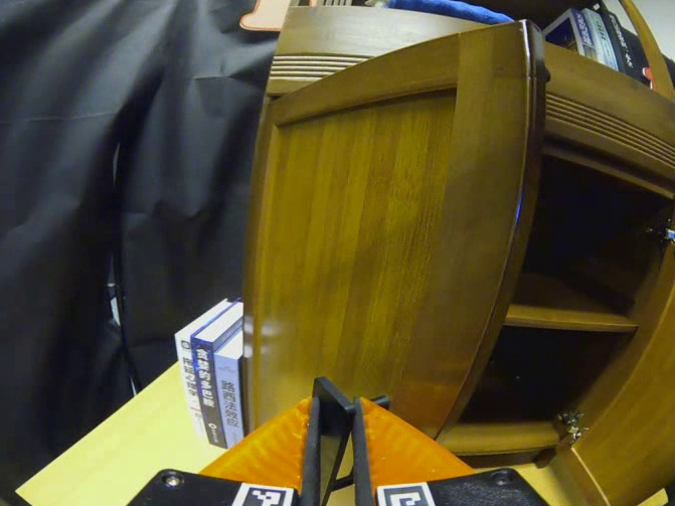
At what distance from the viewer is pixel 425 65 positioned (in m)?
0.133

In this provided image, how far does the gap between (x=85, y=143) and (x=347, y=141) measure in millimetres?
514

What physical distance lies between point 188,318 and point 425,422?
0.722 meters

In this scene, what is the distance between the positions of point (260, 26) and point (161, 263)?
67.3 cm

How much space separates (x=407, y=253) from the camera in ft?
0.536

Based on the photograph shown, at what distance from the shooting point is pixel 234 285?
2.405ft

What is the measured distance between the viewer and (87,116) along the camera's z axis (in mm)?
394

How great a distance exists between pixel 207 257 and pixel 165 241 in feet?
0.366

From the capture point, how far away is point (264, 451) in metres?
0.089

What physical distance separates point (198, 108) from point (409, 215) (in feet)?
2.142

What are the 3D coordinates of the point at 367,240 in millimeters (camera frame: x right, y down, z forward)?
(18, -8, 189)

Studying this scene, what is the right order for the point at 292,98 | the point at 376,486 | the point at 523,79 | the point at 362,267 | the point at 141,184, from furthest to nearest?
the point at 141,184 → the point at 292,98 → the point at 362,267 → the point at 523,79 → the point at 376,486

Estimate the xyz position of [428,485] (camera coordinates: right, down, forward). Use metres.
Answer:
(0.024, 0.071, 0.063)

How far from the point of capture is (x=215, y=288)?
734 mm

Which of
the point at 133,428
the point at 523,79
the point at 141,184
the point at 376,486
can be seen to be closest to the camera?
the point at 376,486

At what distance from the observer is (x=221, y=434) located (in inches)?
17.14

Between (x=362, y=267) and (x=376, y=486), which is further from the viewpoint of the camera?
(x=362, y=267)

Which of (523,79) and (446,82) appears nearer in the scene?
(523,79)

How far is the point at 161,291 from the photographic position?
2.182ft

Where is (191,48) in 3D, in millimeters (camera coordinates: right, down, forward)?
(-343, -545, 555)

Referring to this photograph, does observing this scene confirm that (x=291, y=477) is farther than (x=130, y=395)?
No

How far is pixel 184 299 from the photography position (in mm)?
711

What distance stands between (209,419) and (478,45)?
1.940 ft
